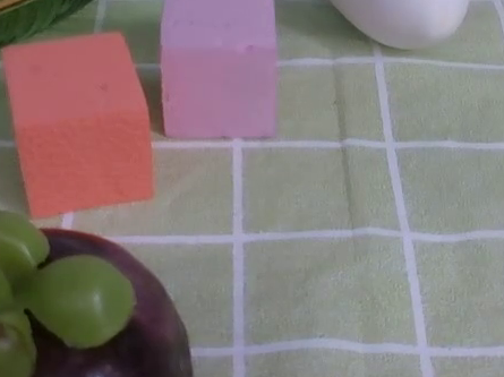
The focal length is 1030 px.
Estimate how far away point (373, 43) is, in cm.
35.3
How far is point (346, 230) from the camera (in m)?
0.290
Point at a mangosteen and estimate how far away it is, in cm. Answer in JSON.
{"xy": [31, 341], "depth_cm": 19.1}
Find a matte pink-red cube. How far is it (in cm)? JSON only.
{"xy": [216, 22], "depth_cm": 29.9}
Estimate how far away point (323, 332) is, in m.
0.264
